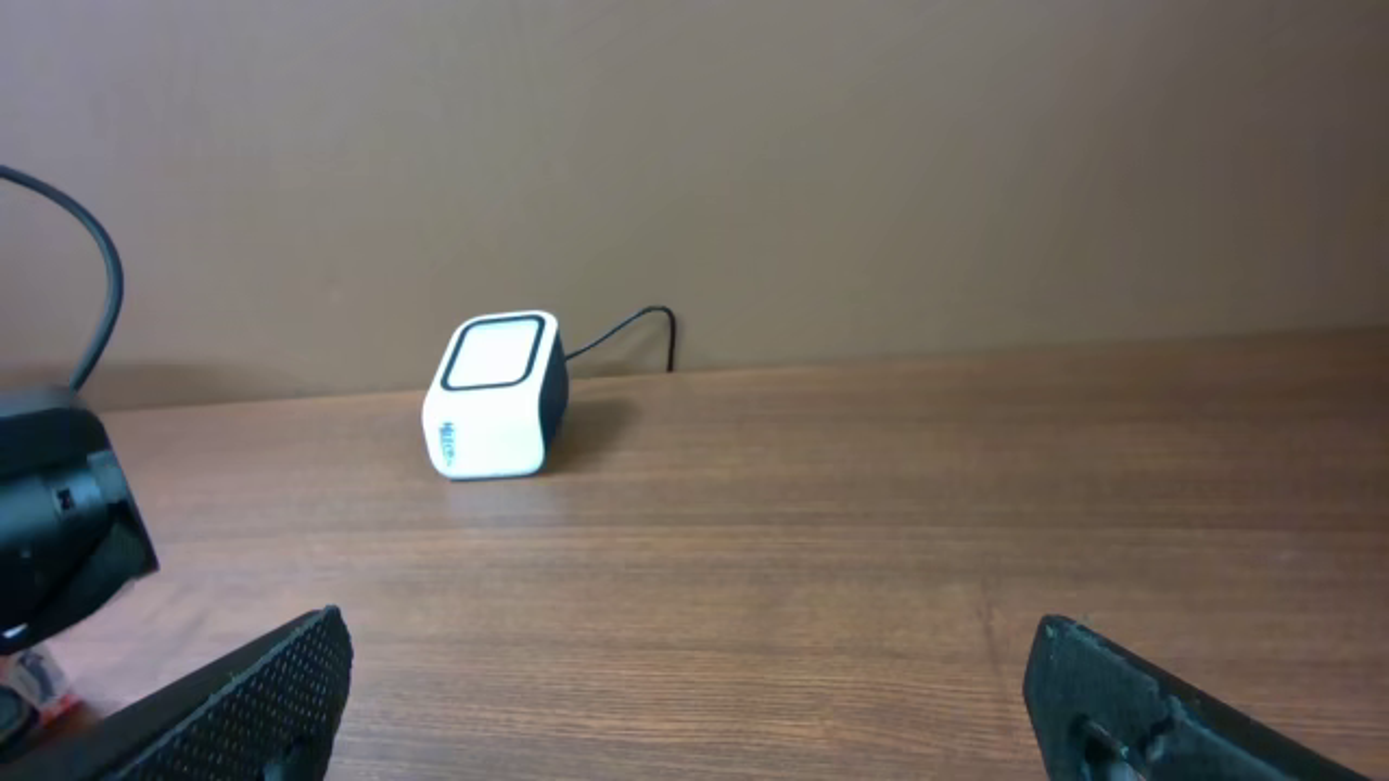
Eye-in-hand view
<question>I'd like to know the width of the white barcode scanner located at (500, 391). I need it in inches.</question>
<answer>About 4.1 inches.</answer>
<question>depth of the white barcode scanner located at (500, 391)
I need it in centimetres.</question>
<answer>About 50.3 centimetres.</answer>
